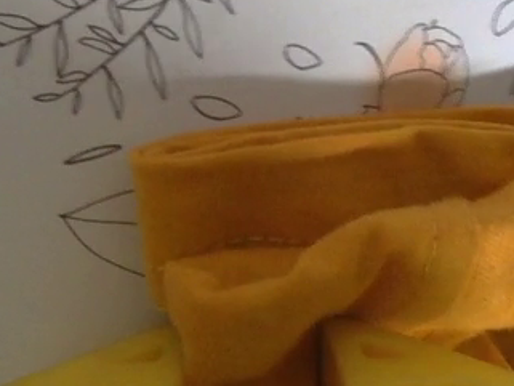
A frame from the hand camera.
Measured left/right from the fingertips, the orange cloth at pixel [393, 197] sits 1.9 cm to the right.
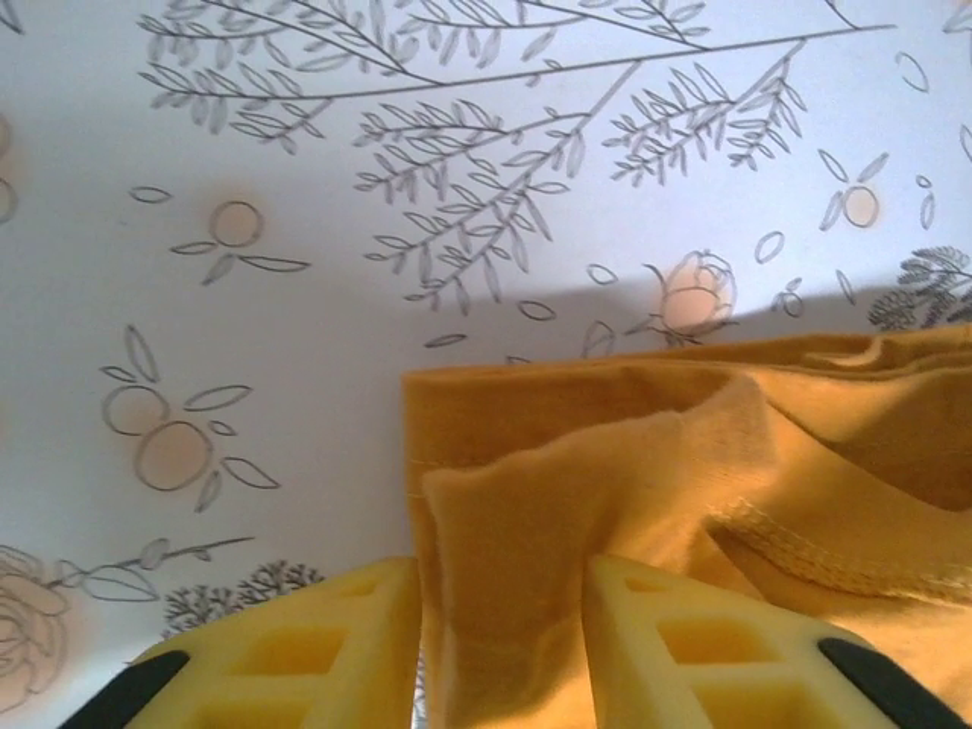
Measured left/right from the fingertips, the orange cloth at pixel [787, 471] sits 5.3 cm to the right.
